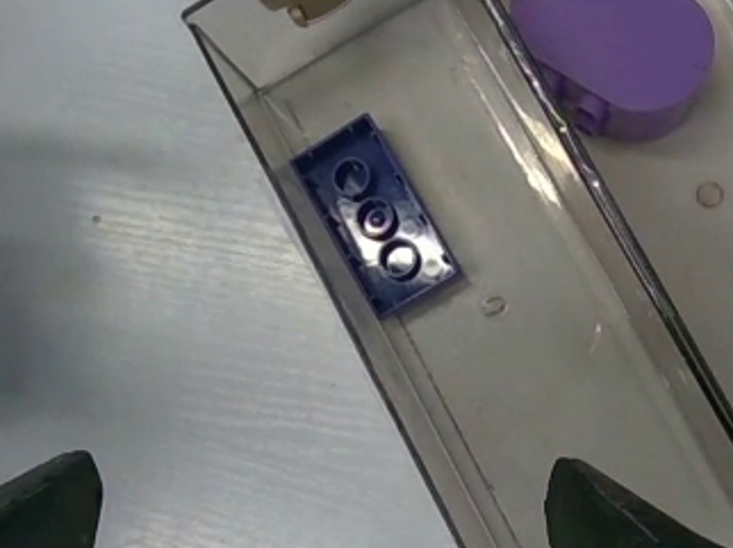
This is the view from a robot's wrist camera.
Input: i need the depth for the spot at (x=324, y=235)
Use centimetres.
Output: 29.6 centimetres.
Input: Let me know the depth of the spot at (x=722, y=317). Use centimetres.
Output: 28.8 centimetres.
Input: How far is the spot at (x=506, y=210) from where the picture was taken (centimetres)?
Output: 30.7 centimetres.
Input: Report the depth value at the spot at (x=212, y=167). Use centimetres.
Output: 32.9 centimetres.
